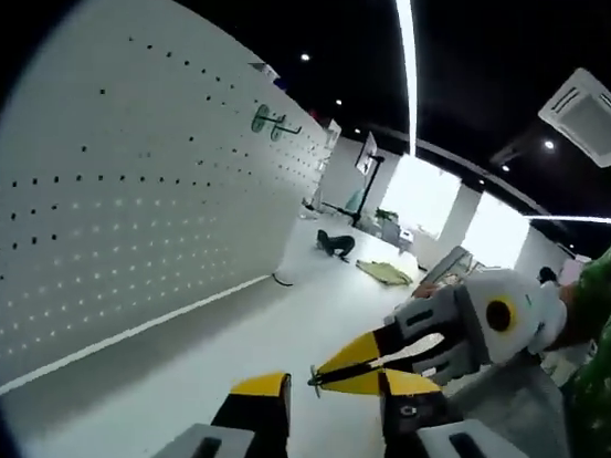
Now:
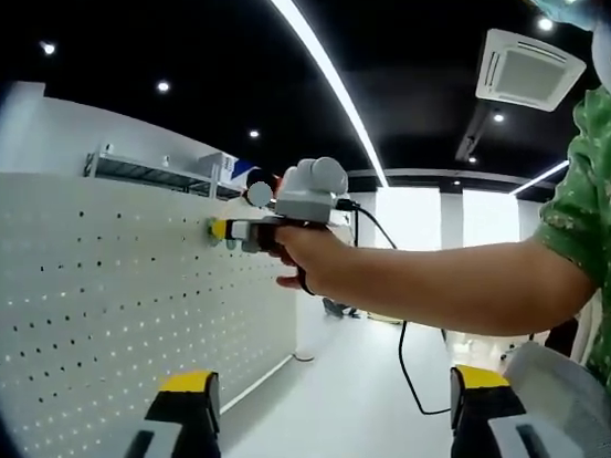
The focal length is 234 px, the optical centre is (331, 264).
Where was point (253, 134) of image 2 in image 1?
[304, 57]
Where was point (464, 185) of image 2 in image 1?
[487, 187]
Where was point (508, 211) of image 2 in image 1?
[517, 231]
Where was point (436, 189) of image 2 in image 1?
[459, 179]
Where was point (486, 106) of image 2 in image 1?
[543, 129]
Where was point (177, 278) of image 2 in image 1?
[183, 139]
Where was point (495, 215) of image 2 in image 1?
[503, 227]
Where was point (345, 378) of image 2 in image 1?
[319, 317]
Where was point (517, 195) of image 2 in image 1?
[531, 221]
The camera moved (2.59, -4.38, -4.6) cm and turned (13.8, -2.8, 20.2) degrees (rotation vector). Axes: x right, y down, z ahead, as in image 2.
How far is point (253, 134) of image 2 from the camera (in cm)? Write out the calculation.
Match in image 1: (304, 57)
Lens distortion: too large to triangulate
Depth by eye ≈ 323.2 cm
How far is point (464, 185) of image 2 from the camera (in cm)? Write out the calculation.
Match in image 1: (487, 187)
Lens distortion: too large to triangulate
Depth by eye ≈ 493.2 cm
